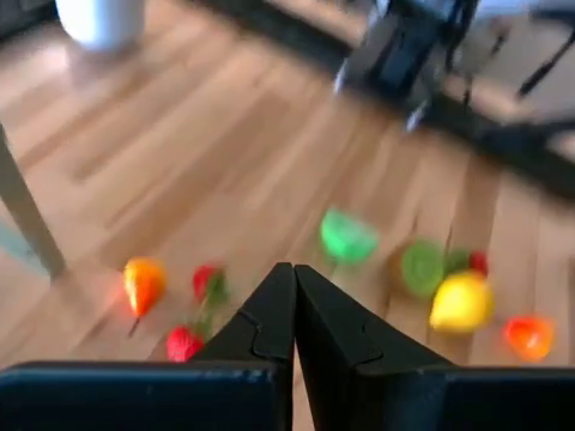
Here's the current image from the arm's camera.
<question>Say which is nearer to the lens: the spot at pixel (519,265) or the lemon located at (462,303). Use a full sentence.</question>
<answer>Of the spot at pixel (519,265) and the lemon located at (462,303), nearest the camera position is the lemon located at (462,303).</answer>
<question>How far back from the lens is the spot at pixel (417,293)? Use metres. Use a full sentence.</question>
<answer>Relative to the camera, the spot at pixel (417,293) sits at a depth of 0.327 m.</answer>
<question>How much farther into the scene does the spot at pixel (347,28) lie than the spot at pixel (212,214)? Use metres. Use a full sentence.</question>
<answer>The front-to-back separation from the spot at pixel (212,214) back to the spot at pixel (347,28) is 0.245 m.</answer>
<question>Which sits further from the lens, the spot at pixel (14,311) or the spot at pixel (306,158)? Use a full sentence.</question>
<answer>In this photo, of the spot at pixel (306,158) and the spot at pixel (14,311), the more distant one is the spot at pixel (306,158).</answer>
